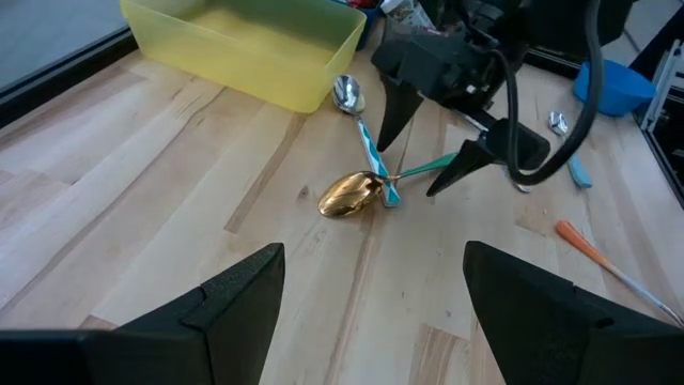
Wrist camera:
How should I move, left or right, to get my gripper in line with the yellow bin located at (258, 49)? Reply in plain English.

For alignment with the yellow bin located at (258, 49), the direction of travel is left.

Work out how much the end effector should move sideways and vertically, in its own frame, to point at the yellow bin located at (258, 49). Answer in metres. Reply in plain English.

The in-plane displacement from the gripper axis to the yellow bin located at (258, 49) amounts to 0.106 metres left and 0.077 metres up.

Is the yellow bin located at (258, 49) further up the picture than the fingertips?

Yes.

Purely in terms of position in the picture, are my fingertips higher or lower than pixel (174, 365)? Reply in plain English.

In the picture, the fingertips appear higher than pixel (174, 365).

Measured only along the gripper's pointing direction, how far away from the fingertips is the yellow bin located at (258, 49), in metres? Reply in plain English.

Counting only the direction the gripper points, the yellow bin located at (258, 49) is ahead of the jaw tips by 0.309 metres.

